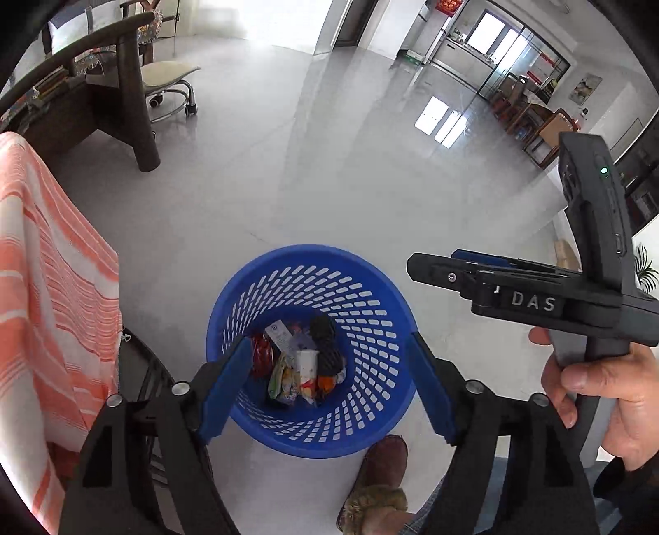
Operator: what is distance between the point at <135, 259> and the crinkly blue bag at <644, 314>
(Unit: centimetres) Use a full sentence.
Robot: There isn't a crinkly blue bag in this view.
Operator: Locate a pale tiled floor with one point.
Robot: <330, 165>
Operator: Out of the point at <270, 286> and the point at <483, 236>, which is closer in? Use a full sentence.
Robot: When the point at <270, 286> and the point at <483, 236> are compared by distance to the camera, the closer is the point at <270, 286>.
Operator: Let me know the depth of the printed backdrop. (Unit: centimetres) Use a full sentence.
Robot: I don't see a printed backdrop.
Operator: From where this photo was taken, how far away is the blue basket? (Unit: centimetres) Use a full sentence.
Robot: From the viewpoint of this photo, the blue basket is 34.5 centimetres away.
